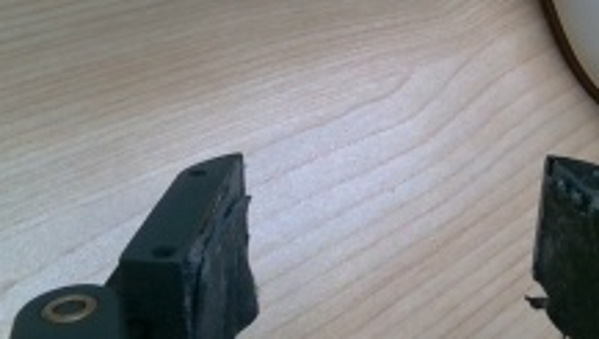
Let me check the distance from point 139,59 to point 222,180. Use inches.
Just about 3.4 in.
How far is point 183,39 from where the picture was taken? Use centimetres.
It's about 17.4 cm away.
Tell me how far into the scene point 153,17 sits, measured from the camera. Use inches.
The camera is 6.9 in from point 153,17.
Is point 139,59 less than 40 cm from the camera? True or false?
True
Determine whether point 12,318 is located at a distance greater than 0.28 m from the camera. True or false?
False
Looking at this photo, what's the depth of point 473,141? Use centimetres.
Close to 19.0 cm.
